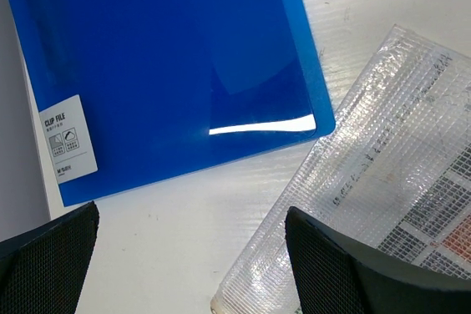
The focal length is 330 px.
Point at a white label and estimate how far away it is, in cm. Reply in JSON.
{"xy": [65, 128], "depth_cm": 29.7}
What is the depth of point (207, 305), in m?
0.27
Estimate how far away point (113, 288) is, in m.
0.32
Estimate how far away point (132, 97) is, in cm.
27.2
